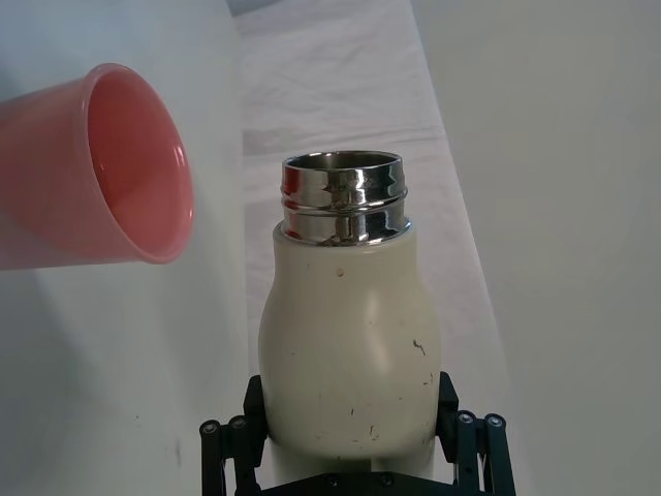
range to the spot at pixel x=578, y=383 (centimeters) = 70.8
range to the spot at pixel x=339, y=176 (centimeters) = 12.6
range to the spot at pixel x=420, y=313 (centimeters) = 14.4
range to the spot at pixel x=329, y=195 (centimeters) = 12.8
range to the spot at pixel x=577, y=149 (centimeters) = 86.0
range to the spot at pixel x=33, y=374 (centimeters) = 17.7
